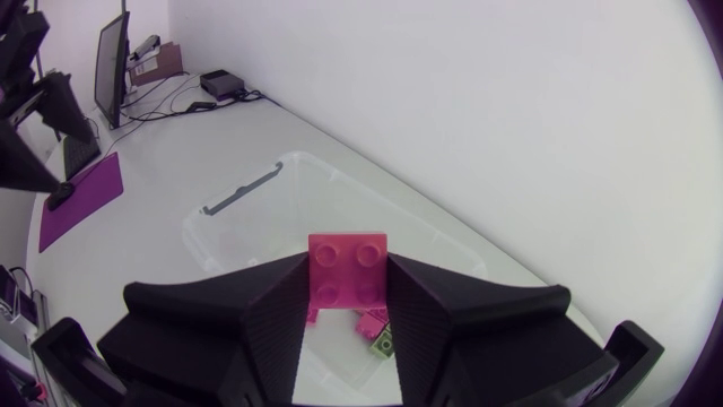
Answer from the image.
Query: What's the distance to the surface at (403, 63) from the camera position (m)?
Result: Around 0.467m.
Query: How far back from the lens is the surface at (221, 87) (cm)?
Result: Roughly 80.0cm.
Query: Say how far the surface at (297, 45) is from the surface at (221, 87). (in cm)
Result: About 35.5cm apart.
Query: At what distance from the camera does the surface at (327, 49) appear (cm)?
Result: I'd estimate 58.2cm.
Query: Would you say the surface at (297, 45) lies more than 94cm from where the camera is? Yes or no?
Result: No
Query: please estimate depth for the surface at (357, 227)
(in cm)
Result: 33.1cm or so.
